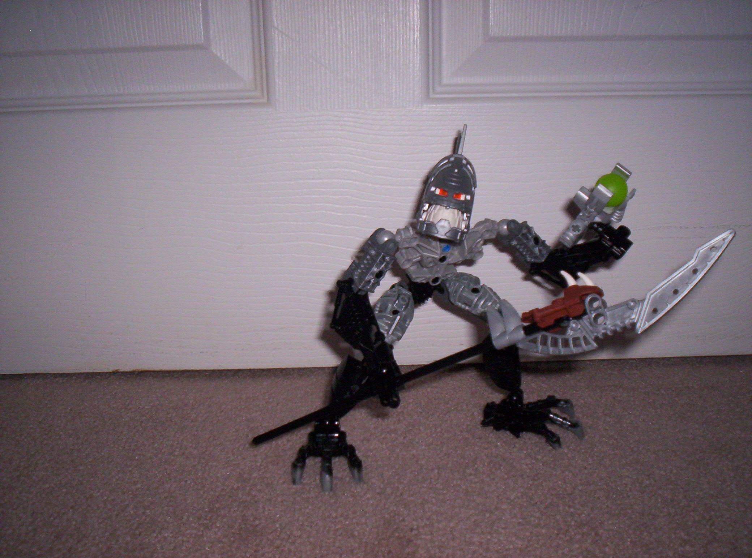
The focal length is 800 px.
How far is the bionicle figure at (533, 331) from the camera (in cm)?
42.3
